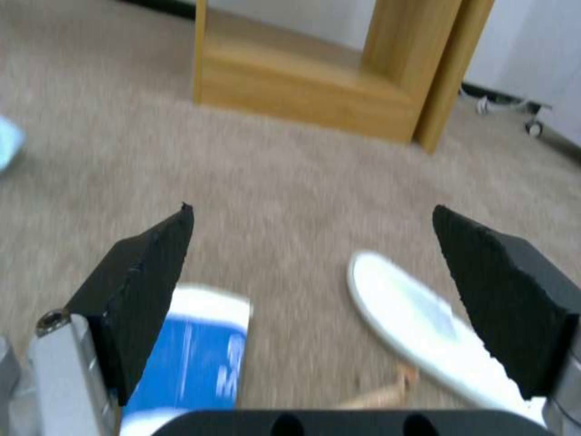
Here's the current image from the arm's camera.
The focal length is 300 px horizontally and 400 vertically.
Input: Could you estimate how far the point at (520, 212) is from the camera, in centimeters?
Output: 73.0
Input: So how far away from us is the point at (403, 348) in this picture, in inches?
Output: 14.0
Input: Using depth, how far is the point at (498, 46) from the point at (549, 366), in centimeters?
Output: 191.4
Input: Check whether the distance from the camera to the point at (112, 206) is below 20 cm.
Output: no
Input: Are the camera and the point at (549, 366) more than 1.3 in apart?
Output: yes
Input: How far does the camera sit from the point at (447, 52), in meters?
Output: 0.760
